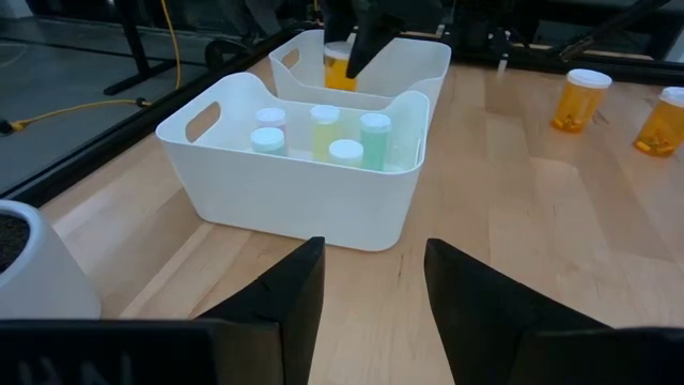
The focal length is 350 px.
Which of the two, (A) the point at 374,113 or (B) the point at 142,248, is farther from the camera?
(A) the point at 374,113

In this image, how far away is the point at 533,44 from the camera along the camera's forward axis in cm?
64.3

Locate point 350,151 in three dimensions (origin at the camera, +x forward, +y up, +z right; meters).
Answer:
(0.265, 0.034, 0.004)

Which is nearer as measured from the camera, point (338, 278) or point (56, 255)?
point (56, 255)

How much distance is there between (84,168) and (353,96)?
27.0 cm

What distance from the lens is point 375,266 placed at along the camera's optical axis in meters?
0.26

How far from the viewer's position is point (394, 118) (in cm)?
32.6

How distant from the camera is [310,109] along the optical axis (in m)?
0.34

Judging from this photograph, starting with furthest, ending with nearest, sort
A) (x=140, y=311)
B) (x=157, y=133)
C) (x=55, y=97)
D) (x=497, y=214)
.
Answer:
1. (x=55, y=97)
2. (x=497, y=214)
3. (x=157, y=133)
4. (x=140, y=311)

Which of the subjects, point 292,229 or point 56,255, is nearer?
point 56,255

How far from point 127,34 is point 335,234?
2791 millimetres

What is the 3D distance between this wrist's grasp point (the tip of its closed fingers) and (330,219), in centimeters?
14.3

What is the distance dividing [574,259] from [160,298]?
1.007ft

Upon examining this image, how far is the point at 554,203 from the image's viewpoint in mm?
322

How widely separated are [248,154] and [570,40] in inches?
24.18

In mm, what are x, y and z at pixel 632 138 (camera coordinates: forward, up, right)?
(423, 71, 355)

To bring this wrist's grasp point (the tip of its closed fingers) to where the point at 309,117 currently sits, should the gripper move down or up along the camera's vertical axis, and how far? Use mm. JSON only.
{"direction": "up", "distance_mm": 97}

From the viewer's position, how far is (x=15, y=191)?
0.29 metres

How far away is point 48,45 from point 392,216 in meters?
4.00

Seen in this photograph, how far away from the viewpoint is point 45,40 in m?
3.08

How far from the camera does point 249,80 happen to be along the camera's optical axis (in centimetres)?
33.7

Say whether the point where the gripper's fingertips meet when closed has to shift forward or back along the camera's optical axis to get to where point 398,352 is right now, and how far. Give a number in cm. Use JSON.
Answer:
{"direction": "forward", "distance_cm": 9.8}

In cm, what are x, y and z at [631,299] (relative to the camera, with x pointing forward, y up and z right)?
(24.1, -7.3, 20.2)

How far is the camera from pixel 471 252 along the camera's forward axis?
0.889 ft

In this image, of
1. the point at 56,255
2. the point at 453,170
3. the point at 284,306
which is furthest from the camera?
the point at 453,170

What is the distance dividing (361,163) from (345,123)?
7.2 centimetres

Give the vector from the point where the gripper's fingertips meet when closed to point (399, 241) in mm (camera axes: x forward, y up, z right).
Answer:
(170, -17, 33)
